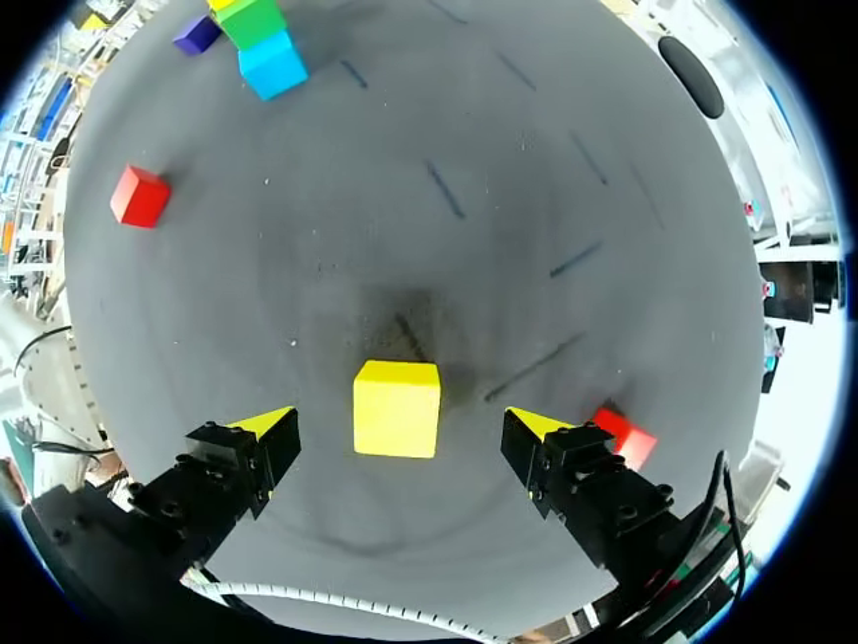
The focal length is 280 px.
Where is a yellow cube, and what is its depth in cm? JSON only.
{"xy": [397, 395], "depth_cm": 9.3}
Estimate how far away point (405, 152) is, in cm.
11.6
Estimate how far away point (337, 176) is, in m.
0.118
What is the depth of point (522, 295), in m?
0.119
